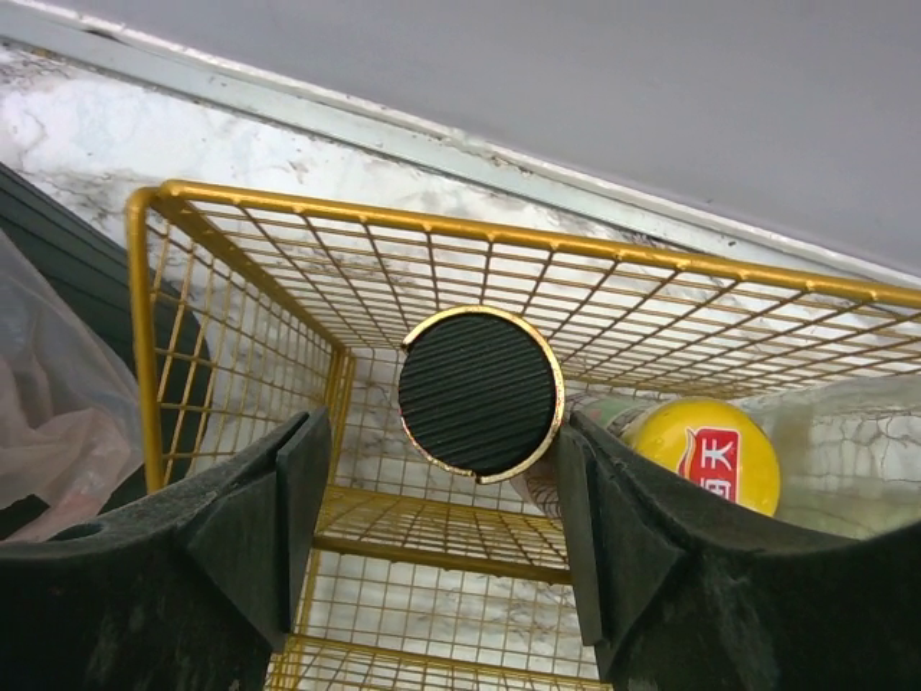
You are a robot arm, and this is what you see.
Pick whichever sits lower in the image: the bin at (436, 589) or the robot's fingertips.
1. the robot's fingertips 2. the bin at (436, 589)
2.
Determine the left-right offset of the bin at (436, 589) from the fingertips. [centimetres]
Left by 1.1 centimetres
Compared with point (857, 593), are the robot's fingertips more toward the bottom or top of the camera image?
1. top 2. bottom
1.
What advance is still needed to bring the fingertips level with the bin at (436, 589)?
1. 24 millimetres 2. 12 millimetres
1.
